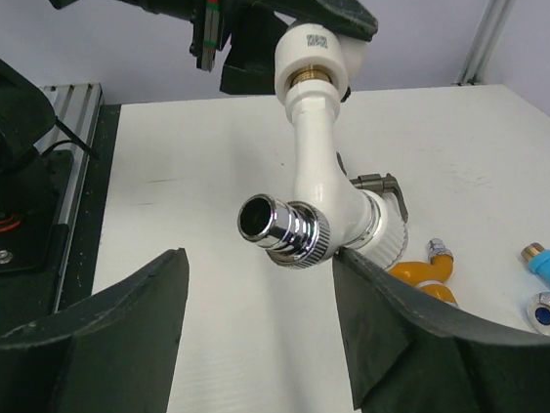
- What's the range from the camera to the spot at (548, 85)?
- 64.3 centimetres
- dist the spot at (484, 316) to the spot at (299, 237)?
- 30.0 centimetres
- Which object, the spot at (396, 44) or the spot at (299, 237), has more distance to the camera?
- the spot at (396, 44)
